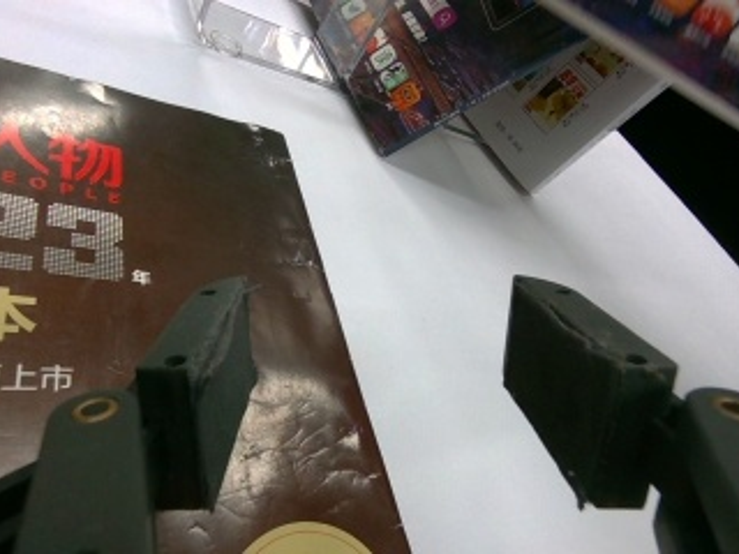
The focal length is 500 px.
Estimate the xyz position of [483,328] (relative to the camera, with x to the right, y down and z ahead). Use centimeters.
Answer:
(4.5, 2.1, 20.3)

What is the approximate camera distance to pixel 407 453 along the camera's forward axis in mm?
141

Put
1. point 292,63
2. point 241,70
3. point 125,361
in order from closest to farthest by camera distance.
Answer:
point 125,361
point 241,70
point 292,63

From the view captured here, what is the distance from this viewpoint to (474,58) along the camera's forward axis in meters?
0.233

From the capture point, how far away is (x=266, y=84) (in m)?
0.228

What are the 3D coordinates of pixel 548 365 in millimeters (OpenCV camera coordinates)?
(30, 15, 86)

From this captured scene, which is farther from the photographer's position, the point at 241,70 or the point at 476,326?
the point at 241,70

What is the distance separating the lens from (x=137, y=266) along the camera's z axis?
127 mm

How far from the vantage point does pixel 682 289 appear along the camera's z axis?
15.15 inches

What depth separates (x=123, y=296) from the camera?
0.119 metres

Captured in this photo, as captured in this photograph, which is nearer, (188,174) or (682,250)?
(188,174)

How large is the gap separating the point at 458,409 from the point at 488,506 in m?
0.030

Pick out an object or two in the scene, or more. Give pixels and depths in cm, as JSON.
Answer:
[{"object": "brown cover", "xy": [24, 255], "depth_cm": 11.0}]

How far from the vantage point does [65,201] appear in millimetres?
125

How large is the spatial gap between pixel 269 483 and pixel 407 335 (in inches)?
2.97

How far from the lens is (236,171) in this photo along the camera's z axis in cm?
17.2

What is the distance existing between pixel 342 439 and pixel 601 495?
0.071 meters

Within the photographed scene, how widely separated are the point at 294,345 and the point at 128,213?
0.059m
